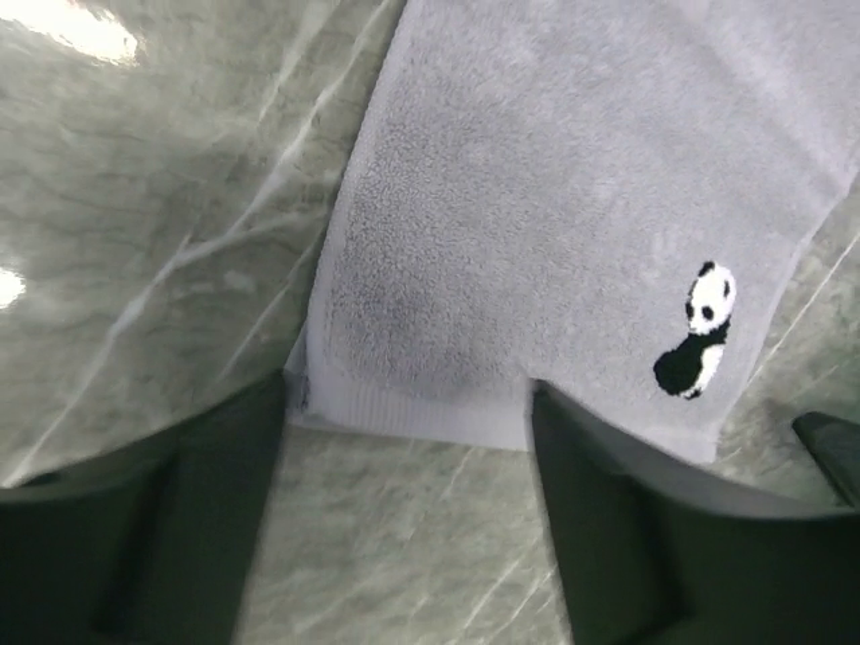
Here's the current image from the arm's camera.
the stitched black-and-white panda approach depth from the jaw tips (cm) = 7.1
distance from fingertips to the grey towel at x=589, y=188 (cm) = 10.8
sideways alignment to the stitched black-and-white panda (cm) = right by 13.5
